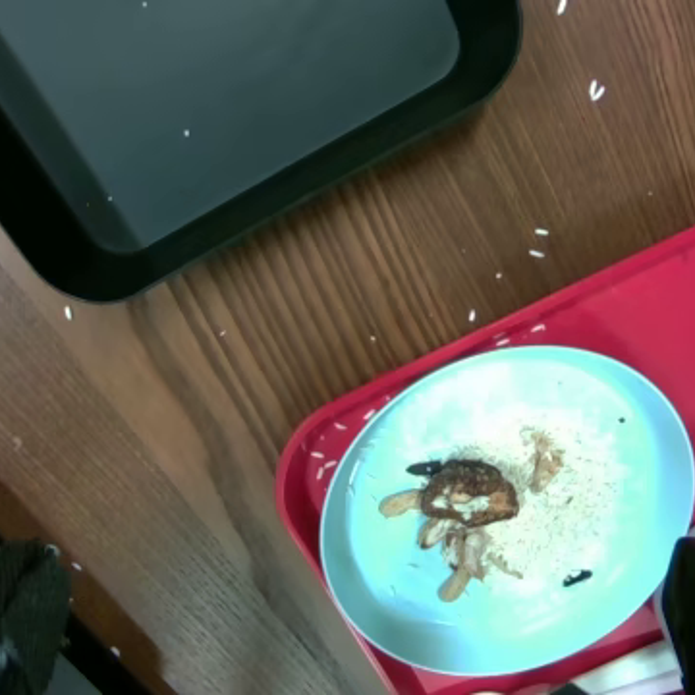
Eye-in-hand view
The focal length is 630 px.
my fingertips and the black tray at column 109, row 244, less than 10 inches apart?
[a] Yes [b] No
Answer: a
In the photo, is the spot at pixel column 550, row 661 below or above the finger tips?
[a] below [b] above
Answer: a
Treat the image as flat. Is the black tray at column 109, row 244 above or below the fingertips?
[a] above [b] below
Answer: a
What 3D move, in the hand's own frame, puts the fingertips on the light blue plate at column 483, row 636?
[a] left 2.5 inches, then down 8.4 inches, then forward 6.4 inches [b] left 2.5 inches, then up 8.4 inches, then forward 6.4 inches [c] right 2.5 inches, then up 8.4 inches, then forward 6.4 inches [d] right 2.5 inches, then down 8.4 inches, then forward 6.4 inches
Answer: d
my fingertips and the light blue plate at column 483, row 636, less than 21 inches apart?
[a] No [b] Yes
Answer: b
